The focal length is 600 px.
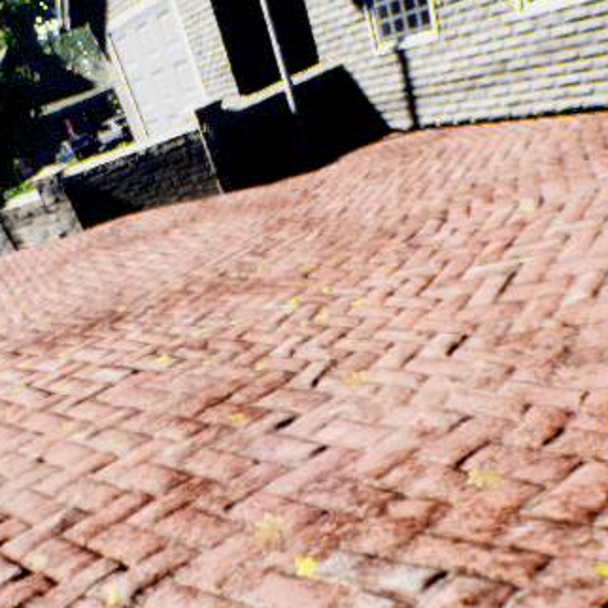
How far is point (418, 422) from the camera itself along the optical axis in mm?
2836

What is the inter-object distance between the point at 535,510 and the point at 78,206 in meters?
7.40

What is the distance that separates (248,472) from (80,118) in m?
44.5

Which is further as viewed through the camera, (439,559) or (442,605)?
(439,559)

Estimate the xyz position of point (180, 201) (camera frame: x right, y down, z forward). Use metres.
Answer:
(-1.71, -1.36, 8.13)

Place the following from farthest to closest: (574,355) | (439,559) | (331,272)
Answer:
(331,272)
(574,355)
(439,559)

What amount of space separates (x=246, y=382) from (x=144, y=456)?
29.6 inches

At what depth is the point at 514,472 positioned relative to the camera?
8.01 ft

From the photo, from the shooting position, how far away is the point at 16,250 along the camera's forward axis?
28.5 ft

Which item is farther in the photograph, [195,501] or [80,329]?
[80,329]

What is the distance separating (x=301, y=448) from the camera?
282 cm

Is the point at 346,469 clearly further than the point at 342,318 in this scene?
No

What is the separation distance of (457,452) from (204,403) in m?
1.41

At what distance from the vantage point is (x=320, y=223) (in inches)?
234

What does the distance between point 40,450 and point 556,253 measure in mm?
3363

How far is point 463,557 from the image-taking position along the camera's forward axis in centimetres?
211

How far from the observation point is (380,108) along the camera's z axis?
8758 millimetres

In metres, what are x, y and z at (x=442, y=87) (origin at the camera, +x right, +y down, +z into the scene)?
(1.57, -2.54, 7.89)

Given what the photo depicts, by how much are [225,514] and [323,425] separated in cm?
68

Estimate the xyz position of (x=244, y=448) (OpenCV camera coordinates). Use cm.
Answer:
(-30, 72, 291)

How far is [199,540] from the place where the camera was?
240cm

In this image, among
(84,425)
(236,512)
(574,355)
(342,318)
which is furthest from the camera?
(342,318)

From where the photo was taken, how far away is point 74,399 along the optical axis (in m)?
3.74
